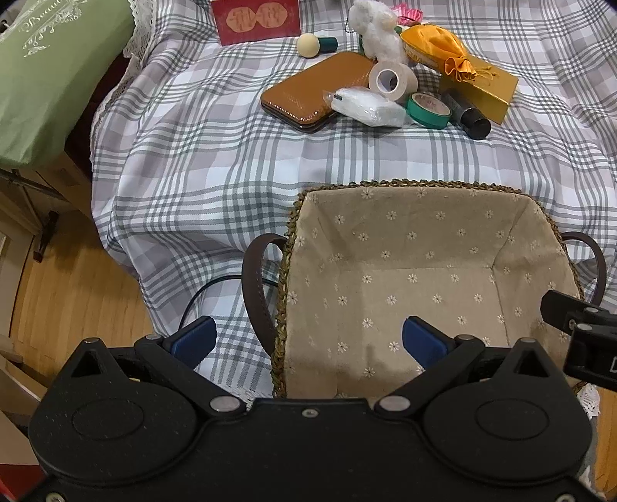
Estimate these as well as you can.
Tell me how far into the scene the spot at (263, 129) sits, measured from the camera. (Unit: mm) 267 millimetres.
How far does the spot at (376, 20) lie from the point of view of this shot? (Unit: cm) 23.7 centimetres.
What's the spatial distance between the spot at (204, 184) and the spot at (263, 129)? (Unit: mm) 79 millimetres.
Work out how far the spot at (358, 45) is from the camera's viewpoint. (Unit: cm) 33.7 centimetres.
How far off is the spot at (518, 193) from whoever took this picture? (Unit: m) 0.213 metres.
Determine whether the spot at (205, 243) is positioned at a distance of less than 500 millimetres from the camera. Yep.
